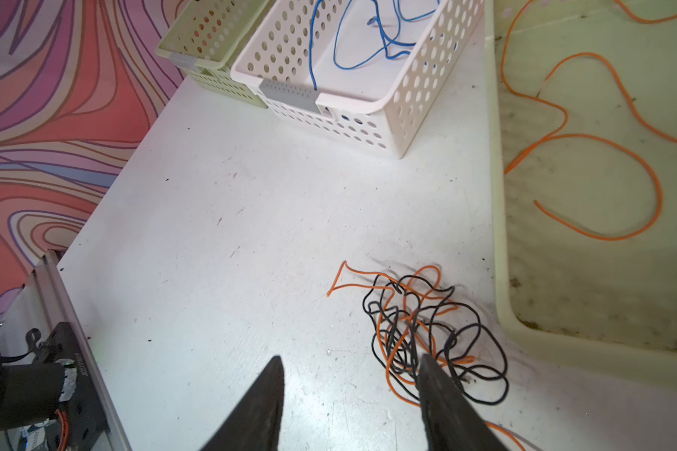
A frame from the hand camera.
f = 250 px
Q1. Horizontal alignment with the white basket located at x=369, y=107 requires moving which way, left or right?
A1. right

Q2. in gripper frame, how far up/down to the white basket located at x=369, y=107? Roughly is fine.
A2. 3 inches up

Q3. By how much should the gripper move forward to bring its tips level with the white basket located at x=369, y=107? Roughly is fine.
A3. about 6 inches

